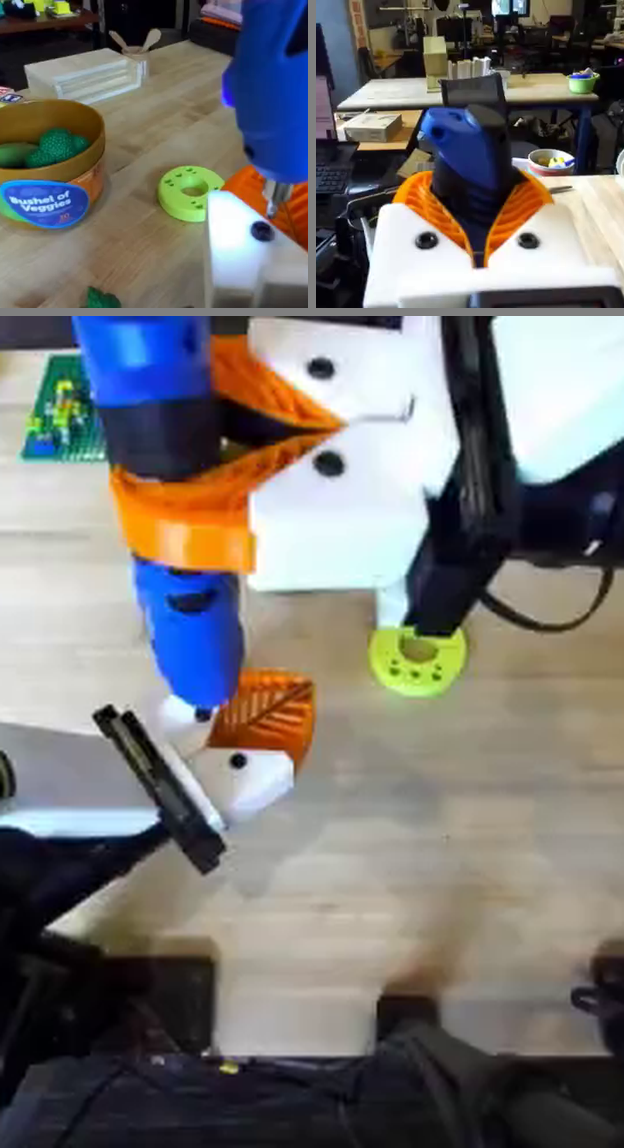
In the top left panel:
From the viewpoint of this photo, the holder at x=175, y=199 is 377 millimeters away.
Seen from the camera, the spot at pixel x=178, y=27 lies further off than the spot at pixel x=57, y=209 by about 3205 millimeters.
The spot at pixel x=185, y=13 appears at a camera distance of 3206 millimeters.
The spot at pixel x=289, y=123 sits 82 millimeters from the camera.
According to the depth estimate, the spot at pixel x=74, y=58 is 681 millimeters from the camera.
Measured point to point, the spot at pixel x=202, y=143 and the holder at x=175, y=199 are 167 millimeters apart.
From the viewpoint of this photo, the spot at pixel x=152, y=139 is 522 millimeters away.
